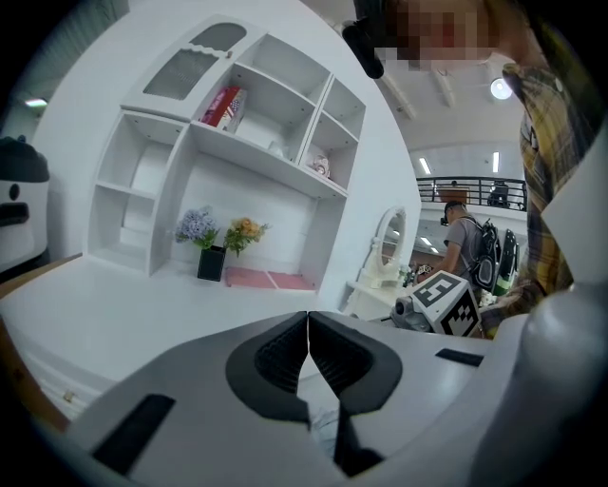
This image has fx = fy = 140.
(1) does the flower pot near (211, 260) exceed 41 inches in distance from the camera
Yes or no?
Solution: no
(2) Measure the straight-line distance from the point at (345, 234) to the flower pot near (211, 260). A rough figure will do.
Solution: about 35 inches
(3) what depth is the point at (294, 278) at
A rough figure will do.
Solution: about 31 inches
(4) Depth estimate for the point at (347, 284), please. A rough figure will do.
Solution: about 46 inches
(5) Which is at a greater distance from the camera, the point at (345, 234) or the point at (387, 284)?
Solution: the point at (387, 284)
(6) Find the distance between the point at (421, 227) and the camera. A rough figure will do.
Solution: about 161 inches
